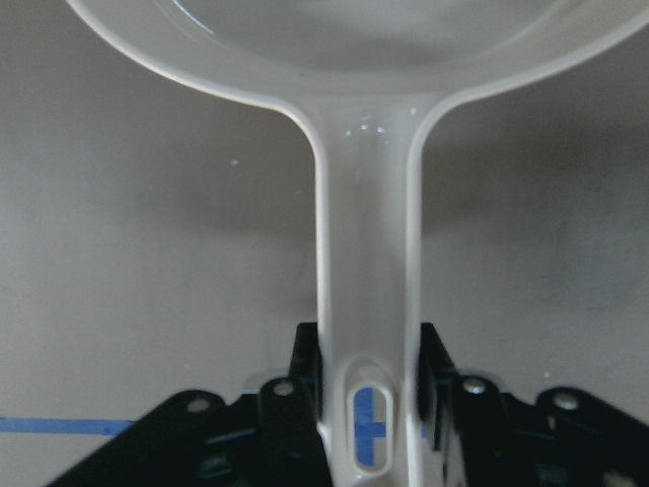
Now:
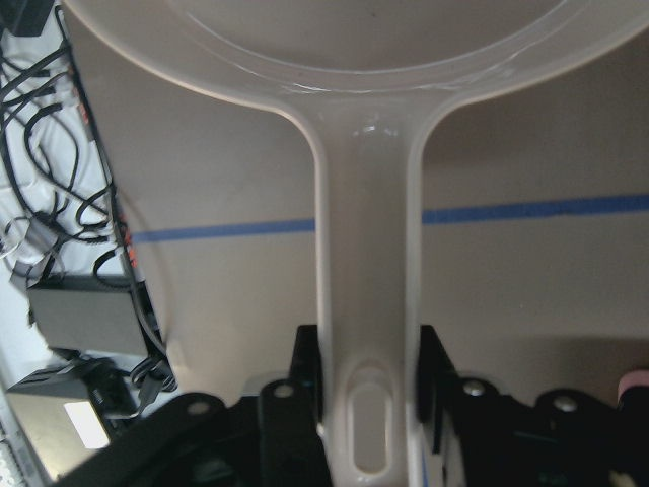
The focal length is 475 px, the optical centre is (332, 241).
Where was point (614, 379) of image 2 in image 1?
out of view
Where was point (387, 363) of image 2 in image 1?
moved
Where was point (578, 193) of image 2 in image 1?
hidden
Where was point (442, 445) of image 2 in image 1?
on the gripper
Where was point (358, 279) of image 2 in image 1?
moved
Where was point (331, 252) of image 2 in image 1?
moved
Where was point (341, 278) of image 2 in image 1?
moved
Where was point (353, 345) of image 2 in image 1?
moved
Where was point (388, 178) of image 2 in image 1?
moved
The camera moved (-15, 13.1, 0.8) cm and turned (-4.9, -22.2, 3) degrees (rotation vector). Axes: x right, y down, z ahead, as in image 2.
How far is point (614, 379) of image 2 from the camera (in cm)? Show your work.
Same point in image 1: out of view, so can't triangulate
Depth by eye: about 33.0 cm
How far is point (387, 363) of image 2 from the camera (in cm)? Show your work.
Same point in image 1: it moved, so can't triangulate
Depth by eye: about 14.3 cm
